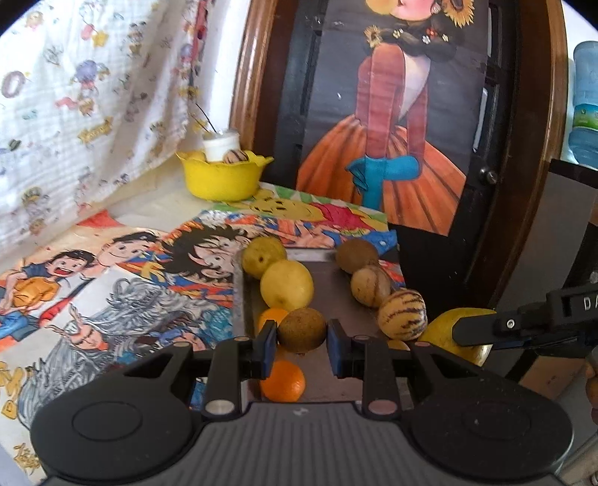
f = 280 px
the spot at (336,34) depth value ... 69 cm.
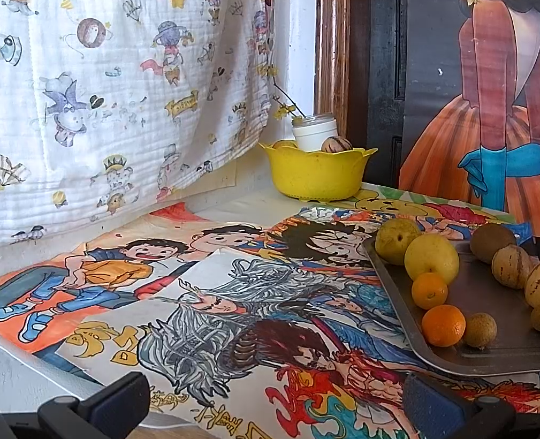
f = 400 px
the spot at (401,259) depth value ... 41 cm.
